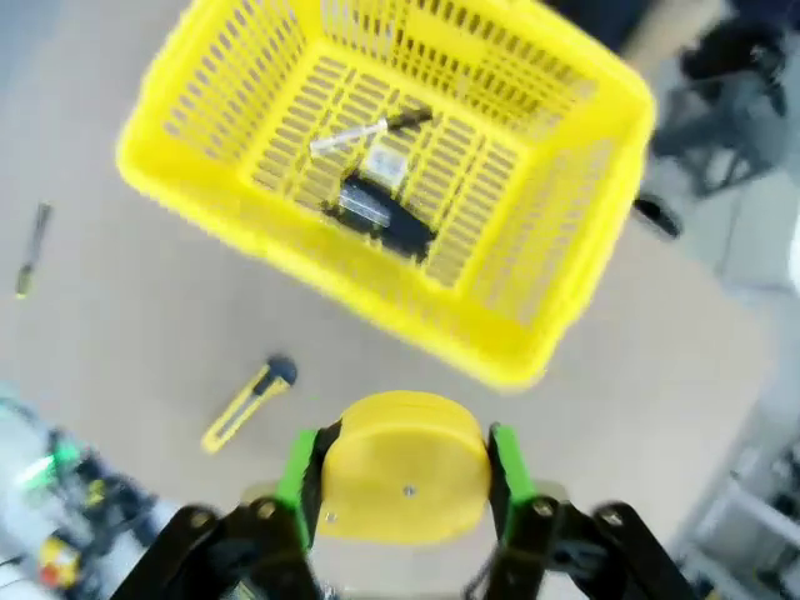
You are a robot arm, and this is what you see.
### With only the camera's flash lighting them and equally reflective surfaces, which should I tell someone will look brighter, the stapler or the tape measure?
The tape measure.

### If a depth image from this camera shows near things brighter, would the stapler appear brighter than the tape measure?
No.

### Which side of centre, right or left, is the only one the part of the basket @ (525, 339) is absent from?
Left.

